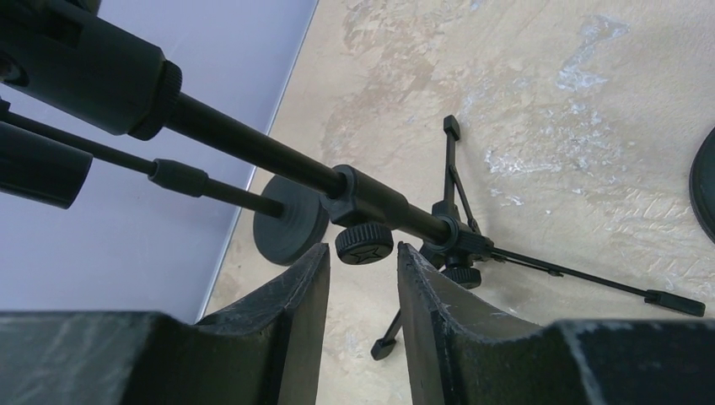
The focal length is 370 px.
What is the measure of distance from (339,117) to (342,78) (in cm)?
5.1

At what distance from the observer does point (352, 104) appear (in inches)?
15.40

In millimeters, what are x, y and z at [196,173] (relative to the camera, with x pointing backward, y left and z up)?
(-309, 142, 29)

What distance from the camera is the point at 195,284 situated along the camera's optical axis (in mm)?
512

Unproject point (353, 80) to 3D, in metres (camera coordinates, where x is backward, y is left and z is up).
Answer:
(-0.402, 0.012, 0.139)

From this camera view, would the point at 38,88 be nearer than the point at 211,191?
Yes

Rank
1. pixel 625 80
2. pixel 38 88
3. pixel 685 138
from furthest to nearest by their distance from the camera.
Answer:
pixel 625 80 > pixel 685 138 > pixel 38 88

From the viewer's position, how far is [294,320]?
81 mm

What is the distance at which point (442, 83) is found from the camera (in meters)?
0.325

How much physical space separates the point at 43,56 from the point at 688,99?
0.292 m

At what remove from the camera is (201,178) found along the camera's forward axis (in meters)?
0.312

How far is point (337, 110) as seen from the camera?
1.329 ft

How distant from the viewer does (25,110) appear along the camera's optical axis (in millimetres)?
358

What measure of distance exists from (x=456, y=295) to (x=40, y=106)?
0.463m

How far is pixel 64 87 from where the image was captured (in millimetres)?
82

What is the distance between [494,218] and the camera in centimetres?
26.3

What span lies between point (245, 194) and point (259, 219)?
63 millimetres

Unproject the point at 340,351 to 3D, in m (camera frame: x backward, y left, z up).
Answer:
(-0.315, 0.021, -0.124)

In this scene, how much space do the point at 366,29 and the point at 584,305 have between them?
34.9 centimetres

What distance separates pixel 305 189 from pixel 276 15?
0.304 meters

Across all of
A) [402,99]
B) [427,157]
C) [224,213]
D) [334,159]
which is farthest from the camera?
[224,213]

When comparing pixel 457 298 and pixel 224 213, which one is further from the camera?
pixel 224 213

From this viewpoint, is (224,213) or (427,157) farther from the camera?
(224,213)
